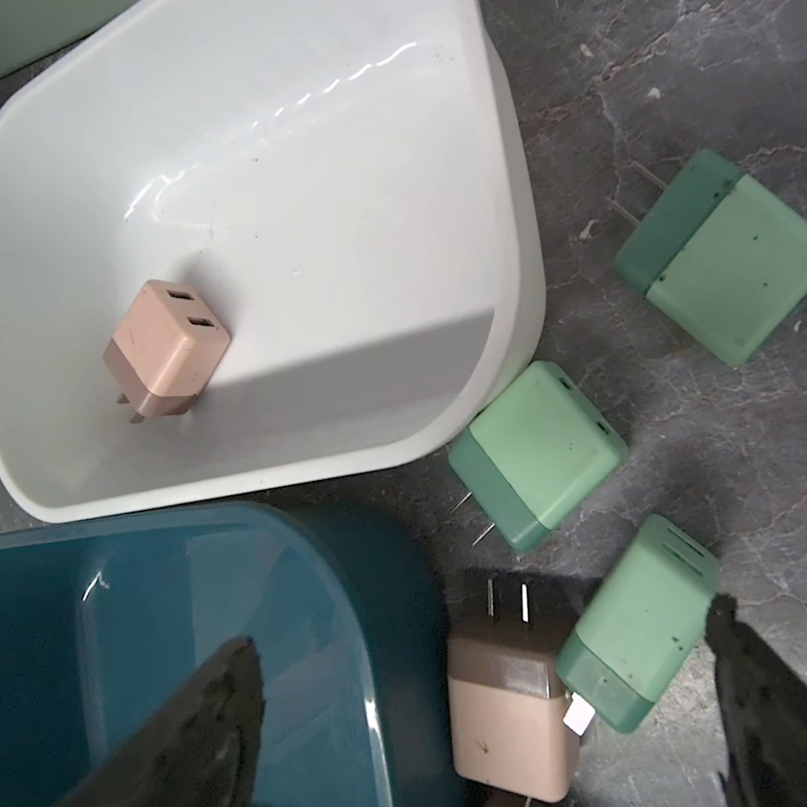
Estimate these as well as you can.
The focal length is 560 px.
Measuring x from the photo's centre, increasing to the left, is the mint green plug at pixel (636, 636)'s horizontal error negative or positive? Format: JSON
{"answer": "negative"}
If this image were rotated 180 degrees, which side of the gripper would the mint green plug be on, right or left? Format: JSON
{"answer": "left"}
